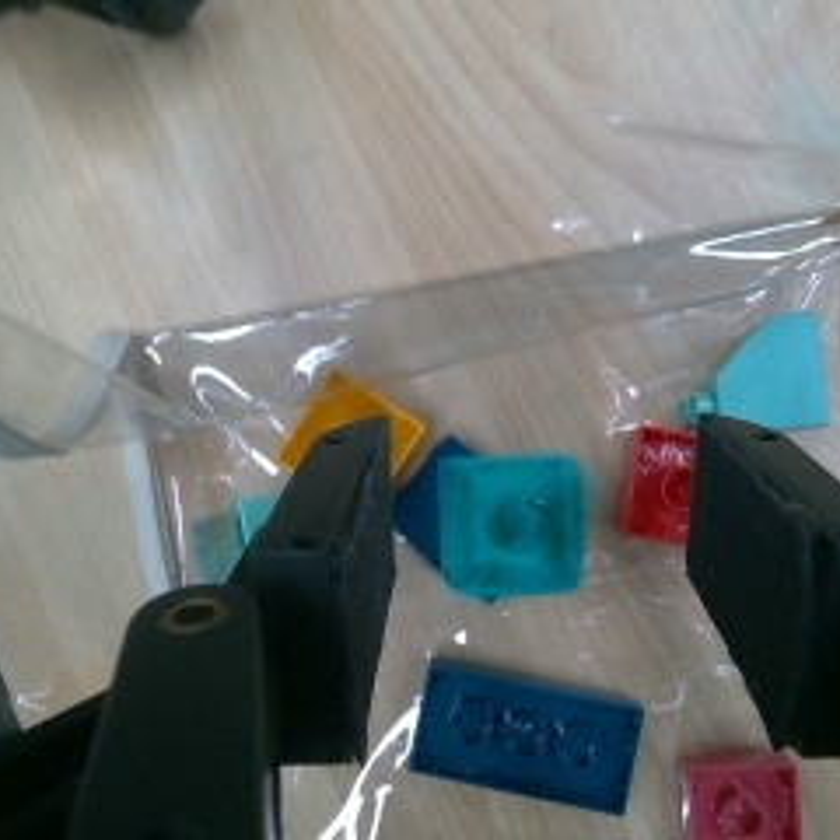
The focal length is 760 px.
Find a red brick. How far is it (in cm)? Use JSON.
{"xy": [656, 481], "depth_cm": 21.7}
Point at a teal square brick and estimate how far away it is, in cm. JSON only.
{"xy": [519, 523], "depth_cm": 21.4}
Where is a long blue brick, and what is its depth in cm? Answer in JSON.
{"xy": [530, 736], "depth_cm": 22.3}
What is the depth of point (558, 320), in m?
0.237
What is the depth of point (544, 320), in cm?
23.7
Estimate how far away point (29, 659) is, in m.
0.237
